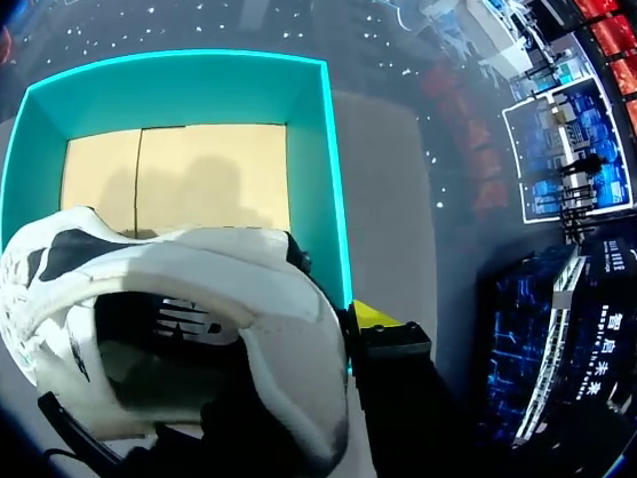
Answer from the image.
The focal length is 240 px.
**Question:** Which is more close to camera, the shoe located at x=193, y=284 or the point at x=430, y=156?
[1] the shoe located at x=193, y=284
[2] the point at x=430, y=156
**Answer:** 1

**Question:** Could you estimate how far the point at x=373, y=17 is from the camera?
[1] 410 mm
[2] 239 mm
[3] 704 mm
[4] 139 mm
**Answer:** 1

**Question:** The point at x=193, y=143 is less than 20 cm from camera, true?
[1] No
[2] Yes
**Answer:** 1

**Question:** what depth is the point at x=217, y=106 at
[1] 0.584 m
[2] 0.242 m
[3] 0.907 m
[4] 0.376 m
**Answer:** 2

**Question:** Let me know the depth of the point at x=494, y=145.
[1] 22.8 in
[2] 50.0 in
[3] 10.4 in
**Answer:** 1

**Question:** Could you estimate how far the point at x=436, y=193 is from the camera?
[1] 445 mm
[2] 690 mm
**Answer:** 1

